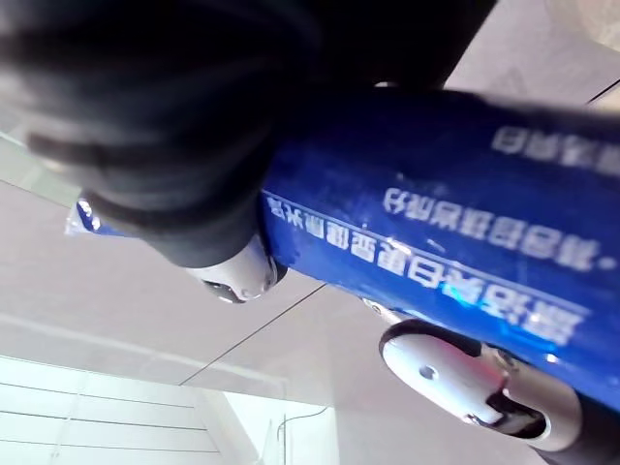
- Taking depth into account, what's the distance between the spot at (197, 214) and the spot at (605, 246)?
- 0.067 m
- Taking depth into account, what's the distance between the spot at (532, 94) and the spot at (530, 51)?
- 0.083 m
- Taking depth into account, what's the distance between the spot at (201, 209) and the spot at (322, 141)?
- 0.030 m
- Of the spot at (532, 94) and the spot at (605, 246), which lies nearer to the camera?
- the spot at (605, 246)
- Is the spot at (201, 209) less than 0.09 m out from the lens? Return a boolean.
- true
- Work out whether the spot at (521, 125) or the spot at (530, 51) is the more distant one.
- the spot at (530, 51)
